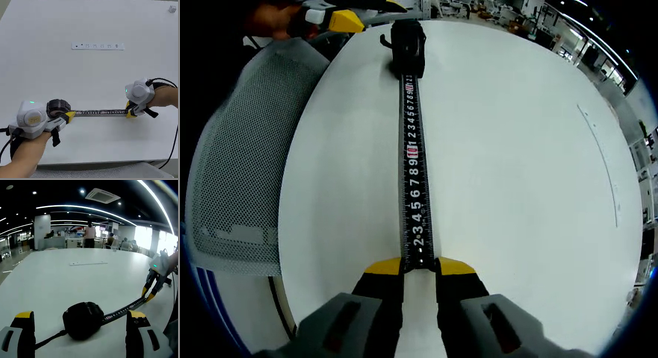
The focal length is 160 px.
camera to the surface at (390,69) distance pls
Options: 0.327 meters | 0.523 meters | 0.204 meters
-> 0.204 meters
Answer this for the image: the surface at (496,164) closer to the camera than the surface at (335,89)?
Options: No | Yes
-> Yes
What is the distance between the camera and the surface at (482,65)?
Options: 0.301 meters | 0.210 meters
-> 0.210 meters
Quick one: depth of the surface at (314,220)?
Options: 0.079 meters | 0.137 meters | 0.027 meters | 0.046 meters
-> 0.137 meters
